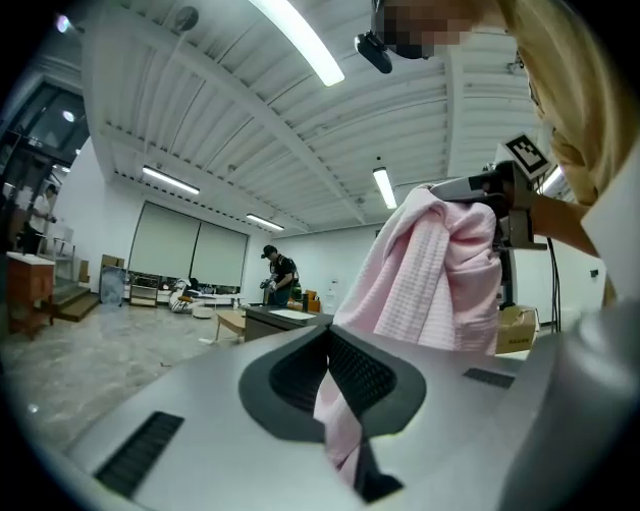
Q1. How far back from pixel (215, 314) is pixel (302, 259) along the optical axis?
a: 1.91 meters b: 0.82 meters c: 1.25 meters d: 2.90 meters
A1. a

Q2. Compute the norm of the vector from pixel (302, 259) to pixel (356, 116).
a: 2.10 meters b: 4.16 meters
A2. b

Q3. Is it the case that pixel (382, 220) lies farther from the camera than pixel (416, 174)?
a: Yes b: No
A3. a

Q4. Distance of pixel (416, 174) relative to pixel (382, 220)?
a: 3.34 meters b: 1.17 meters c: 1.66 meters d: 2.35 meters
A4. c

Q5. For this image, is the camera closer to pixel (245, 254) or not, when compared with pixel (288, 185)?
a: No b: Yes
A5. a

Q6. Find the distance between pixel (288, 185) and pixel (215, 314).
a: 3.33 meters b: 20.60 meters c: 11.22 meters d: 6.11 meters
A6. a

